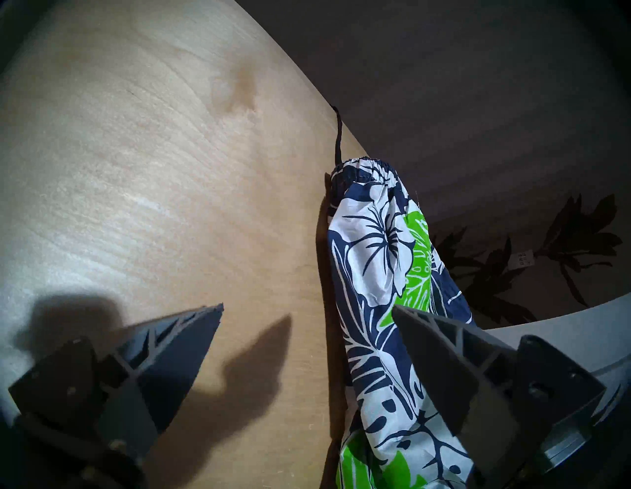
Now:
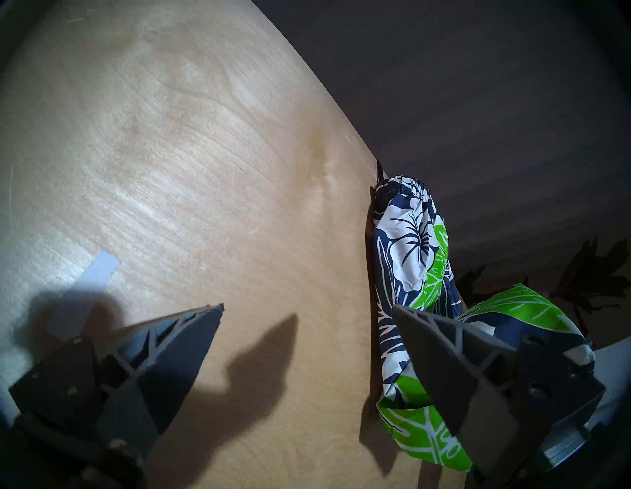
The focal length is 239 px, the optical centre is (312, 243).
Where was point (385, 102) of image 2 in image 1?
[349, 59]
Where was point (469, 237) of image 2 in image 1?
[448, 199]
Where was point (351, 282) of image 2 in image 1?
[292, 229]
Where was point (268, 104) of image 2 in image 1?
[179, 34]
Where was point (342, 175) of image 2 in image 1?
[280, 112]
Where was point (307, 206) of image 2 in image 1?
[225, 138]
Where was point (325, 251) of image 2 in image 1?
[253, 191]
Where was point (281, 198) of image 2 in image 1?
[186, 125]
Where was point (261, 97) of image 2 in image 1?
[170, 29]
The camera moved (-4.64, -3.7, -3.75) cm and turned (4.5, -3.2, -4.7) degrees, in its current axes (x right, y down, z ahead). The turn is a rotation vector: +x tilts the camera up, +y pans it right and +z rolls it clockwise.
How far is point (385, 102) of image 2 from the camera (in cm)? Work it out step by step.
Match in image 1: (349, 59)
Lens distortion: too large to triangulate
Depth ≈ 80.4 cm
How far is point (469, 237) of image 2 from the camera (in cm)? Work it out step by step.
Match in image 1: (448, 199)
Lens distortion: too large to triangulate
Depth ≈ 114.8 cm
